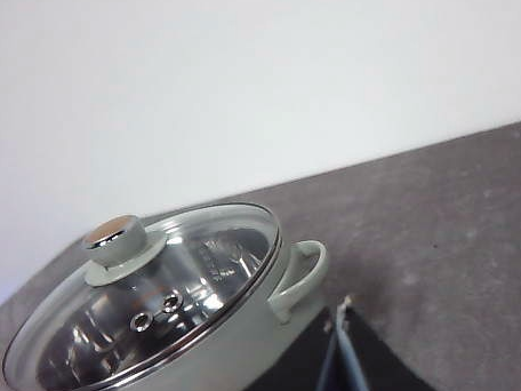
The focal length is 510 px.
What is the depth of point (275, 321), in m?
0.38
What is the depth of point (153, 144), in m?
0.94
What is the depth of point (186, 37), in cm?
81.0
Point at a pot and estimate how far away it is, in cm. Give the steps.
Pixel: (82, 350)
Edge pixels: (26, 321), (325, 304)
Span in pixels = √((325 − 26)² + (321 − 304)²) = 299 px
Real span ≈ 27.0 cm
Distance = focal length × real span ÷ span in pixels = 510 × 27.0 ÷ 299 = 46.1 cm
